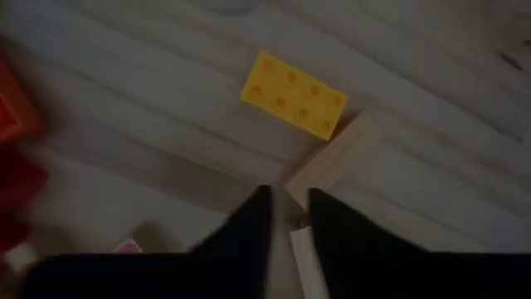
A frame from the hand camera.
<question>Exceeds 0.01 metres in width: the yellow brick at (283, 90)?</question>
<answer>Yes</answer>
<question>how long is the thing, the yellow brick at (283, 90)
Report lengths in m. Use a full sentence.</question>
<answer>The longest side of the yellow brick at (283, 90) is approximately 0.060 metres.</answer>
